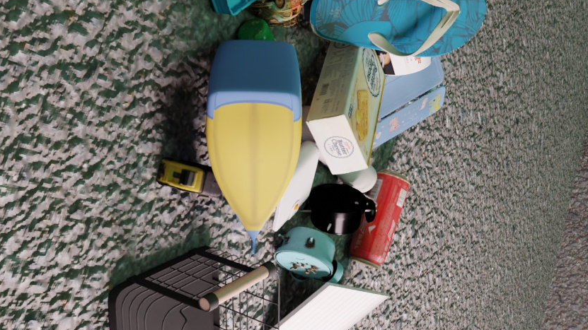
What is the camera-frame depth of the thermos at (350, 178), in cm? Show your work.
Opposite edges: (302, 116), (375, 184)
Actual size across the line of sight ~ 15.4 cm
Apparent size = sqrt((375 - 302)**2 + (184 - 116)**2) = 100 px
Focal length ~ 650 px
Distance from the camera = focal length * actual size / apparent size = 650 * 15.4 / 100 = 100.1 cm
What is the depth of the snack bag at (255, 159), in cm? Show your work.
Opposite edges: (253, 40), (253, 253)
Actual size across the line of sight ~ 24.9 cm
Apparent size = 253 - 40 = 213 px
Distance from the camera = focal length * actual size / apparent size = 650 * 24.9 / 213 = 76.0 cm
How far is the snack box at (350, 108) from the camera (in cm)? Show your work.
Opposite edges: (357, 46), (334, 175)
Actual size across the line of sight ~ 18.9 cm
Apparent size = sqrt((357 - 334)**2 + (175 - 46)**2) = 131 px
Distance from the camera = focal length * actual size / apparent size = 650 * 18.9 / 131 = 93.8 cm
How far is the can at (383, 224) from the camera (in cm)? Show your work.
Opposite edges: (396, 173), (363, 262)
Actual size across the line of sight ~ 16.9 cm
Apparent size = sqrt((396 - 363)**2 + (262 - 173)**2) = 95 px
Distance from the camera = focal length * actual size / apparent size = 650 * 16.9 / 95 = 115.6 cm
